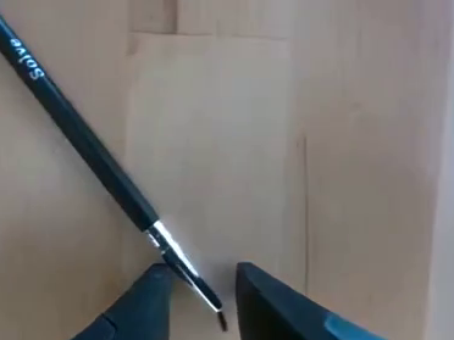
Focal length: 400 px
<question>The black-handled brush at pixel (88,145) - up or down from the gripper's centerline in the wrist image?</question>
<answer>up</answer>
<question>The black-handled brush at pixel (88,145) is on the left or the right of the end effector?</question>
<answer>left</answer>
